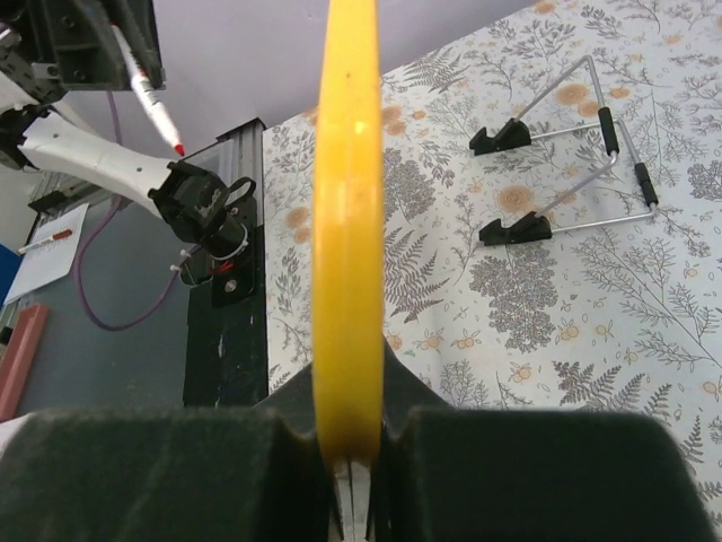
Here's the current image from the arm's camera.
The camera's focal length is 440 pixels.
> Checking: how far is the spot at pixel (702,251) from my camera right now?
405 mm
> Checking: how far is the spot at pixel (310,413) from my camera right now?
77 mm
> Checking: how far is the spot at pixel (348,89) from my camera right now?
67 mm
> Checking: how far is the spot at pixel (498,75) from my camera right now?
650 mm
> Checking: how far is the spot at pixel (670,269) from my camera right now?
407 mm
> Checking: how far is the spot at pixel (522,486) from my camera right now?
31 mm
